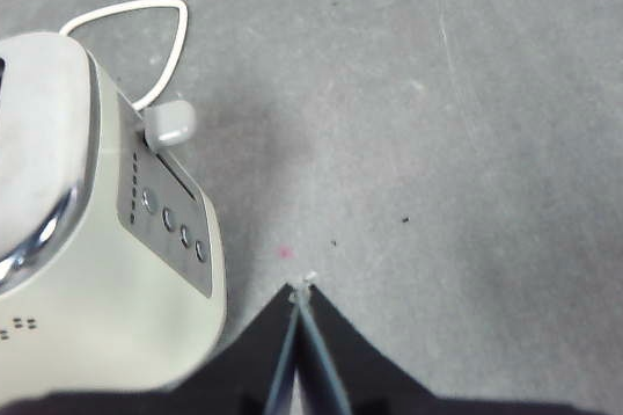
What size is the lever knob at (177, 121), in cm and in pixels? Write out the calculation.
True size ≈ 2.8 cm
Edges: (145, 131), (196, 116)
Apparent size = √((196 - 145)² + (131 - 116)²) = 53 px
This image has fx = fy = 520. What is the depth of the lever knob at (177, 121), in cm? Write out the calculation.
Depth = focal length · true size / apparent size = 520 · 2.8 / 53 = 27.5 cm
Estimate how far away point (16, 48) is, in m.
0.267
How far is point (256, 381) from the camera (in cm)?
8.3
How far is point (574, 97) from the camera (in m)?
0.382
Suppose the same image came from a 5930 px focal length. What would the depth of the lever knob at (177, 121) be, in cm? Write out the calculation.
Depth = focal length · true size / apparent size = 5930 · 2.8 / 53 = 313.3 cm
